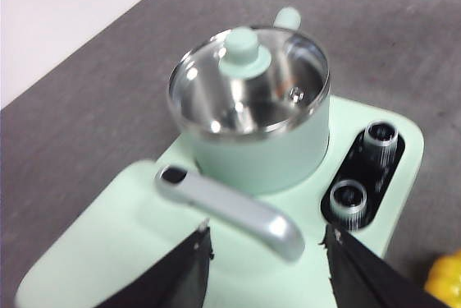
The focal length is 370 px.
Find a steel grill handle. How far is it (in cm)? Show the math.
Pixel: (234, 212)
Endpoints: (159, 171), (303, 246)
Span in the image = √((303 − 159)² + (246 − 171)²) = 162 px
Real span ≈ 13.8 cm
Depth = focal length × real span ÷ span in the image = 370 × 13.8 ÷ 162 = 31.5 cm
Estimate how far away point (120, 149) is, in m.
0.524
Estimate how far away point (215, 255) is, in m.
0.309
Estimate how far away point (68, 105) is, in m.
0.602
